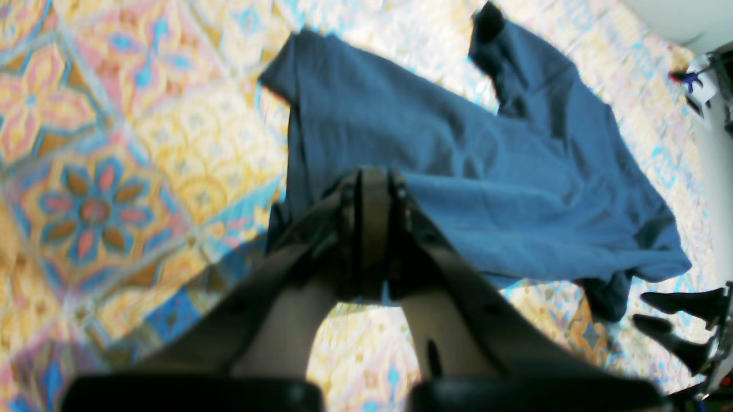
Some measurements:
Estimate, in the real 3D scene, the distance from the surface at (613,241) to the fabric at (516,172). (Unit: m) A rough figure will do. -> 0.22
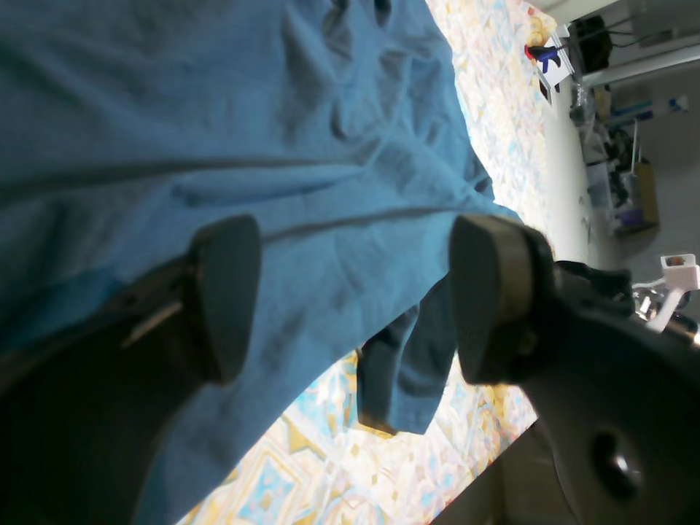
Estimate, in the real 3D scene, the distance from the blue cloth at (114,146) to the surface at (372,305). (Unit: m) A rough figure will do. -> 0.16
